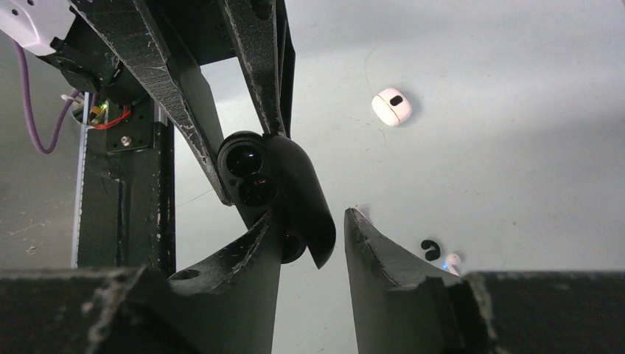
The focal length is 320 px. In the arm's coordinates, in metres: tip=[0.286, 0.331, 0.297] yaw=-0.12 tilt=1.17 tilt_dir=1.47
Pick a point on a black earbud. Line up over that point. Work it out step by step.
Black earbud: pixel (433, 254)
Where the gripper would land: (314, 214)
Gap right in the image ≈ 0.136 m
Gap up in the image ≈ -0.005 m
Image right, in the arm's axes = (cos(yaw), sin(yaw)) = (cos(-0.12), sin(-0.12)) = (0.993, -0.120)
Image up, in the arm's axes = (-sin(yaw), cos(yaw)) = (0.120, 0.993)
Move = gap right × image right + gap up × image up = 0.136 × (0.993, -0.120) + (-0.005) × (0.120, 0.993) = (0.134, -0.021) m
New position = tip + move = (0.286, 0.331) + (0.134, -0.021) = (0.420, 0.310) m
Length of the move = √(0.134² + (-0.021)²) = 0.136 m
Lined up to begin with (within 0.02 m)? 0.136 ≥ 0.02, so no
